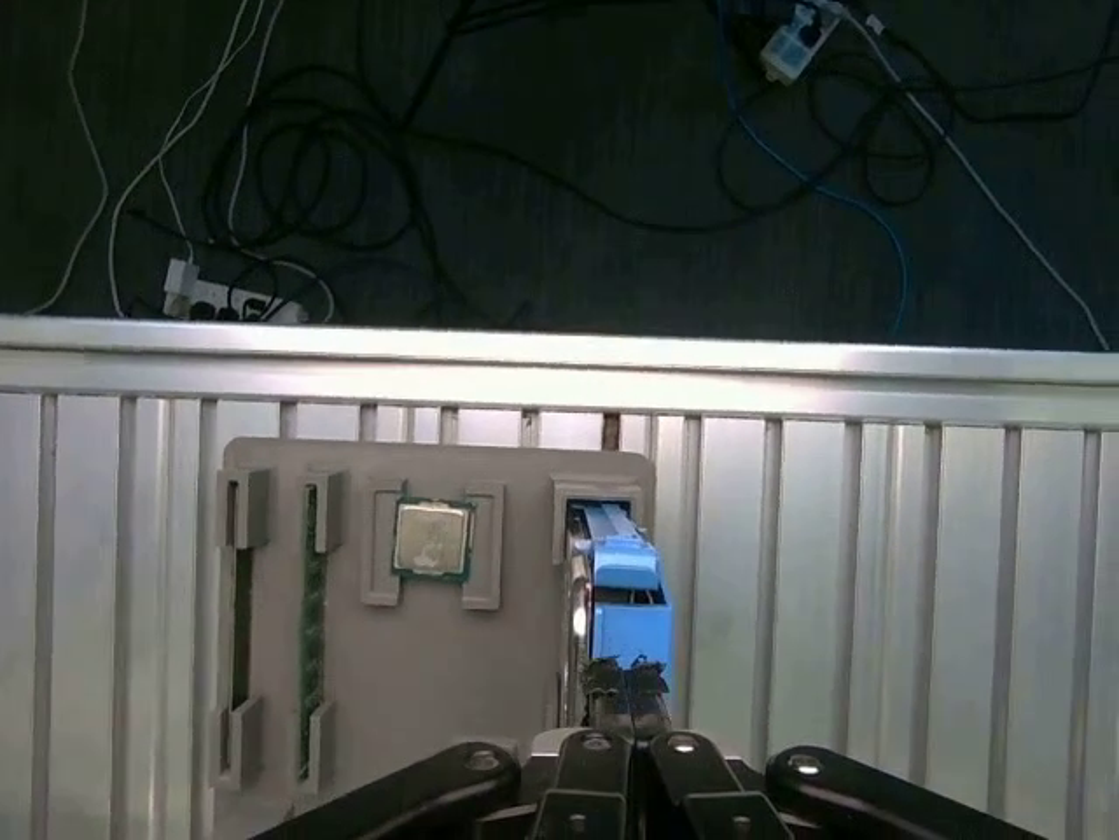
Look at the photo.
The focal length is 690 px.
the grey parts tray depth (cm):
32.2
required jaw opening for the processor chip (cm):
3.4
